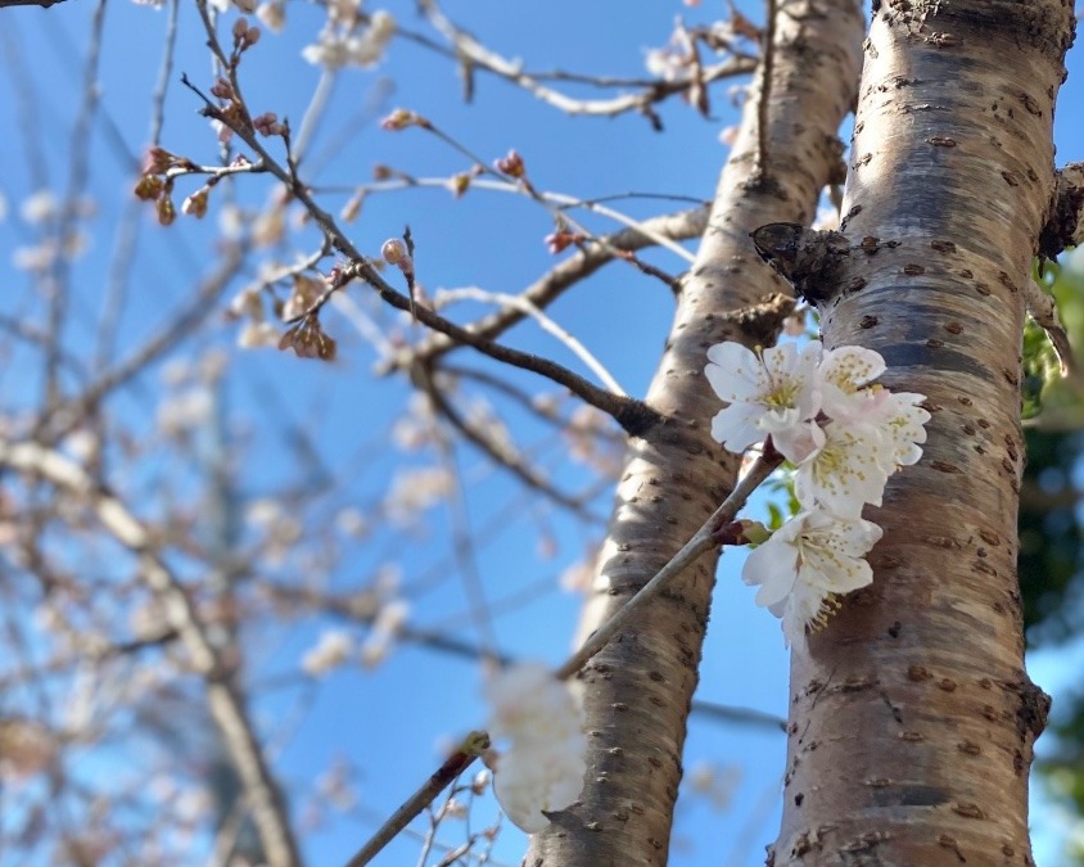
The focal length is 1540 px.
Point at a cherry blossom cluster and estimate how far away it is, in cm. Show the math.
Pixel: (825, 464)
Opposite edges: (809, 343), (822, 623)
Apparent size = √((822 - 809)² + (623 - 343)²) = 280 px
Actual size ≈ 7.0 cm
Depth = focal length · actual size / apparent size = 1540 · 7.0 / 280 = 38.5 cm
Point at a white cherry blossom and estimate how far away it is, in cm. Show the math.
Pixel: (536, 744)
Opposite edges: (529, 663), (541, 830)
Apparent size = √((541 - 529)² + (830 - 663)²) = 167 px
Actual size ≈ 3.9 cm
Depth = focal length · actual size / apparent size = 1540 · 3.9 / 167 = 36.0 cm
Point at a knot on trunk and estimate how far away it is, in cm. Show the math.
Pixel: (804, 257)
Opposite edges: (757, 229), (839, 280)
Apparent size = √((839 - 757)² + (280 - 229)²) = 97 px
Actual size ≈ 2.8 cm
Depth = focal length · actual size / apparent size = 1540 · 2.8 / 97 = 44.5 cm
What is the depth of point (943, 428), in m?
0.408
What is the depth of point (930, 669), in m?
0.373
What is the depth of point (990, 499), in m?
0.407
